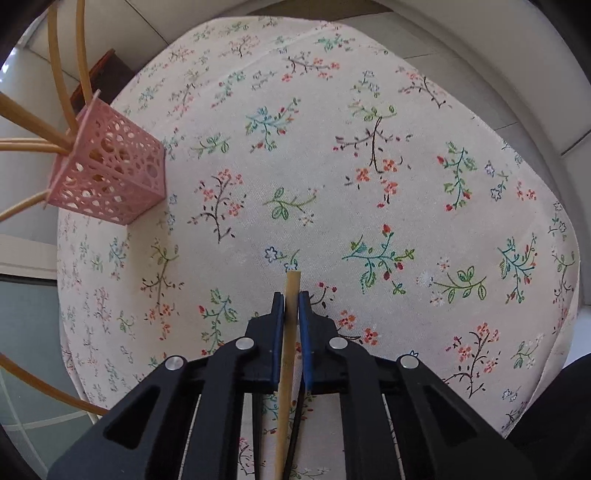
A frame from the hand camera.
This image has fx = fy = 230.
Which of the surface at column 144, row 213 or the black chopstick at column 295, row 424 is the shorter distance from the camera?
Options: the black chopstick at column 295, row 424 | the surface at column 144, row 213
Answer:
the black chopstick at column 295, row 424
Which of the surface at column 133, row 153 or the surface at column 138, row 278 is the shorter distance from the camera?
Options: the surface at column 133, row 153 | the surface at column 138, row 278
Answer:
the surface at column 133, row 153
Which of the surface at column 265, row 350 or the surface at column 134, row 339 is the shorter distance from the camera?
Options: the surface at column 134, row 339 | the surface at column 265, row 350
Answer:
the surface at column 265, row 350
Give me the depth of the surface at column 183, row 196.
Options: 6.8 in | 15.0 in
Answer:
6.8 in
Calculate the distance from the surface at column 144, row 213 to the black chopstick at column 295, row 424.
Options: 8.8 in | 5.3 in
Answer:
8.8 in
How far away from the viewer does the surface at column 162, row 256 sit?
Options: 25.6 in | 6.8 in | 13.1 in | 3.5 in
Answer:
6.8 in
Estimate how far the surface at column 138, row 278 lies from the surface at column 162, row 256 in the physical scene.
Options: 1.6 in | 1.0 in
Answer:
1.6 in
